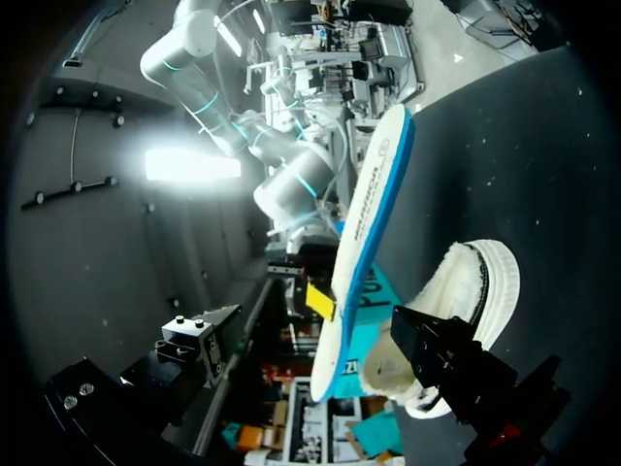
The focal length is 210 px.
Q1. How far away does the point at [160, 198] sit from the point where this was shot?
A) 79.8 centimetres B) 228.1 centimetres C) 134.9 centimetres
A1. B) 228.1 centimetres

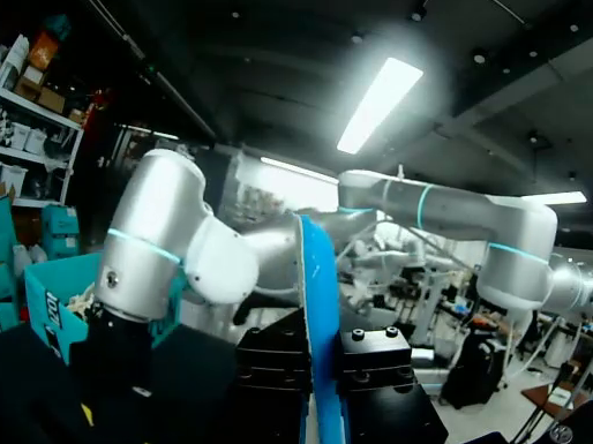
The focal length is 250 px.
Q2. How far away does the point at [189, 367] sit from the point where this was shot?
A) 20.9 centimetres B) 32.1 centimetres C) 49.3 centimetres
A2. C) 49.3 centimetres

